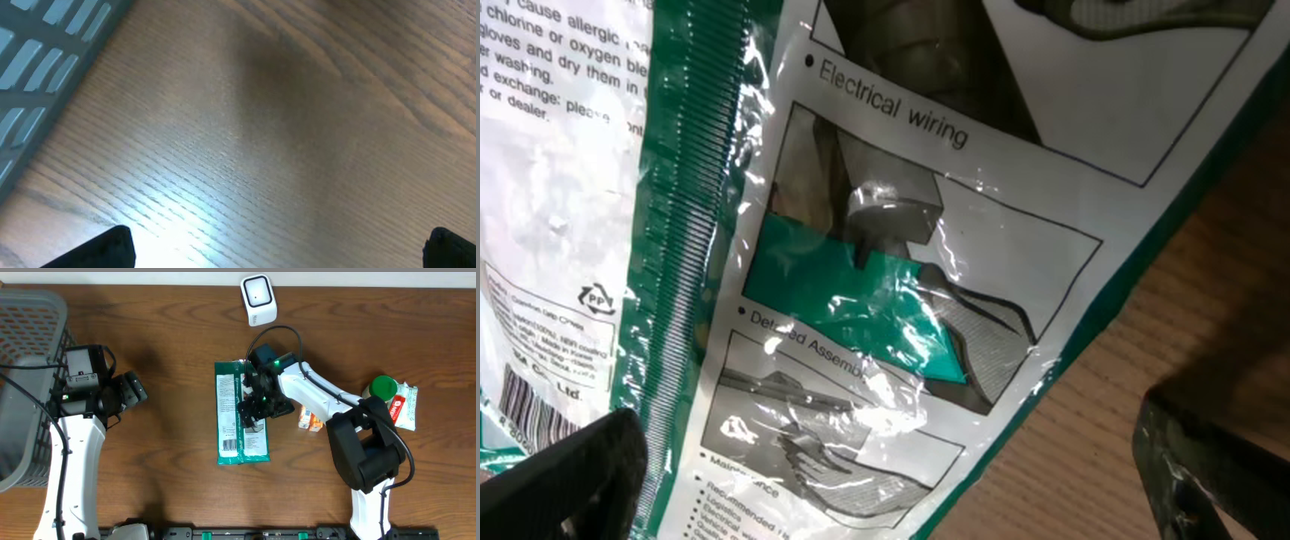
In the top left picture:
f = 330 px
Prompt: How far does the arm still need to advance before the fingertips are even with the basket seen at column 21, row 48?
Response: The basket seen at column 21, row 48 is 7.1 centimetres ahead.

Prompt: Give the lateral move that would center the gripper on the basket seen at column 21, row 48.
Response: Approximately 11.0 centimetres left.

